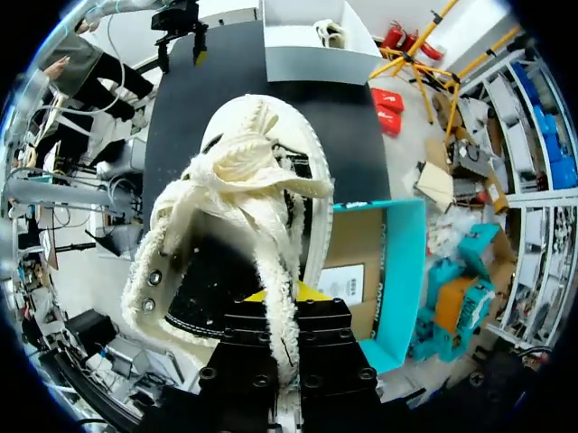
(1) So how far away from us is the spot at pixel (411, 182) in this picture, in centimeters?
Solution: 123 centimeters or so.
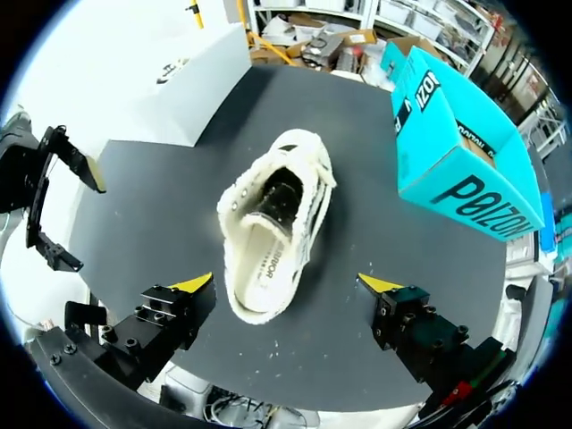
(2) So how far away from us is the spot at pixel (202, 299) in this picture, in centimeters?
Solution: 8 centimeters or so.
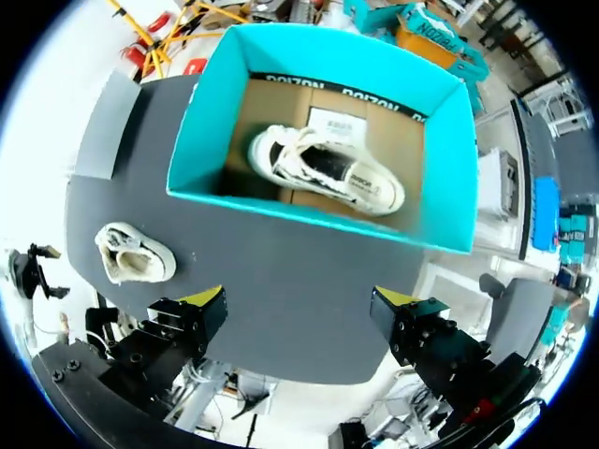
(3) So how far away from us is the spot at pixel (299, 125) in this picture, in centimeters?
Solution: 34 centimeters or so.
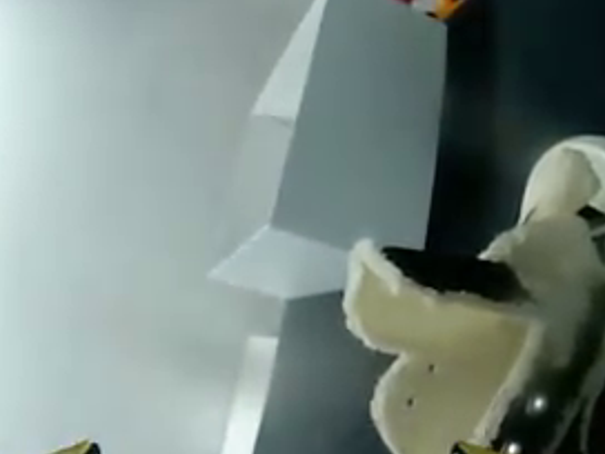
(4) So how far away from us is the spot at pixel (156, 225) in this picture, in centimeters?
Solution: 150 centimeters or so.
